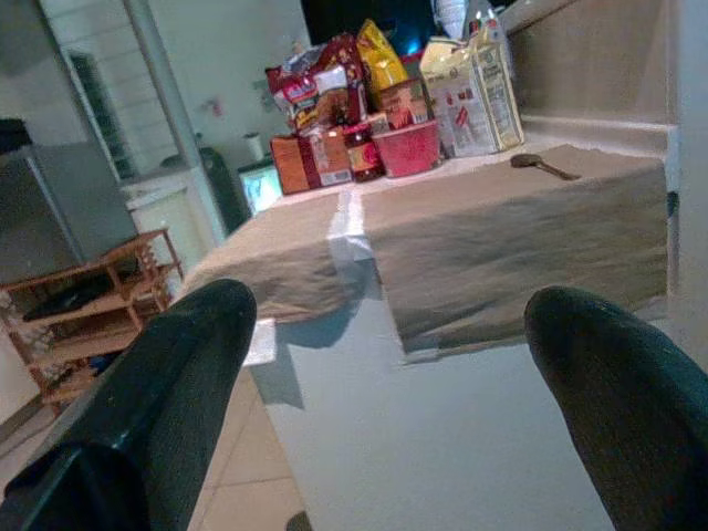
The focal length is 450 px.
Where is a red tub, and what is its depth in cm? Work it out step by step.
Pixel: (409, 149)
Opposite edges: (382, 158), (438, 142)
Apparent size = √((438 − 382)² + (158 − 142)²) = 58 px
Physical size ≈ 10.5 cm
Distance from the camera = focal length × physical size ÷ apparent size = 450 × 10.5 ÷ 58 = 81.5 cm
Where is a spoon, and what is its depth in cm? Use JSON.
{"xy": [539, 165], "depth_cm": 60.5}
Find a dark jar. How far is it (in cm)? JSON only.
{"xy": [356, 149], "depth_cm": 86.0}
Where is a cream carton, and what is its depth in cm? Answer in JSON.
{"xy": [476, 83], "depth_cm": 76.2}
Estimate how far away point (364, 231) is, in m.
0.517
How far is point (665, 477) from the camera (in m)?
0.062
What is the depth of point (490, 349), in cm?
57.8
